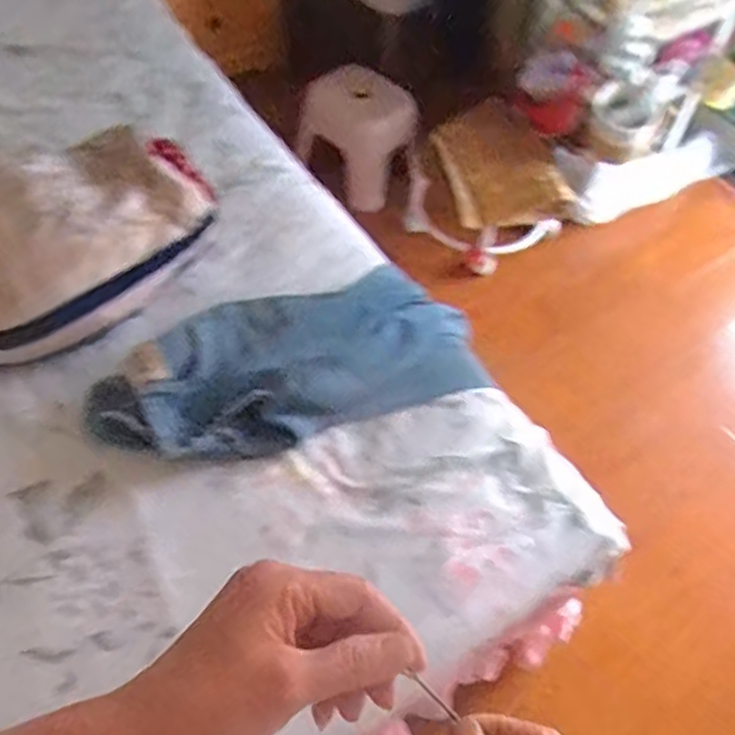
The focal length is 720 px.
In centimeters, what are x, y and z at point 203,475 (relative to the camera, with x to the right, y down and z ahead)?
(-21.7, 14.3, 95.4)

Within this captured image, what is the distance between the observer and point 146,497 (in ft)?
3.08

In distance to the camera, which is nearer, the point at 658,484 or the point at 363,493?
the point at 363,493

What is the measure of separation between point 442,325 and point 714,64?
1.24m

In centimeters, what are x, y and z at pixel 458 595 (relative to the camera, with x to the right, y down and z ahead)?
(11.6, 28.8, 91.1)

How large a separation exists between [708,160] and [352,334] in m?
1.67

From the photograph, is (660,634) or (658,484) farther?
(658,484)

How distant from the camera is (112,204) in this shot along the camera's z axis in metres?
1.04

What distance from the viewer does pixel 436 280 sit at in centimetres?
191.4

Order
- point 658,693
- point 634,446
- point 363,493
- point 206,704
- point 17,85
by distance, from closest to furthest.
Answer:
point 206,704
point 363,493
point 658,693
point 17,85
point 634,446

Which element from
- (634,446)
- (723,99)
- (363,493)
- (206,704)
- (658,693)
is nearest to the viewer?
(206,704)

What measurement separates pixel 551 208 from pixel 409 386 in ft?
2.91

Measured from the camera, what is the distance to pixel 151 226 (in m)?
1.06

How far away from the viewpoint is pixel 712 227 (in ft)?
6.95

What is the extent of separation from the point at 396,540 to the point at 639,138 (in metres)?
1.26

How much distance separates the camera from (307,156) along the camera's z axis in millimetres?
2096

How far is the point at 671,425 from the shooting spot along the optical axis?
1.80 m

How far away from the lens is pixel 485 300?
192.7 centimetres

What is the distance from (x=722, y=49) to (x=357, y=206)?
101.5 cm

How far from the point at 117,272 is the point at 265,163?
17.73 inches

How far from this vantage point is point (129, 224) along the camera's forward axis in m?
1.05

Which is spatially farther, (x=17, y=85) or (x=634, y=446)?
(x=634, y=446)

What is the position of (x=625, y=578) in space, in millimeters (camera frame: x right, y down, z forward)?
(535, 437, 1494)
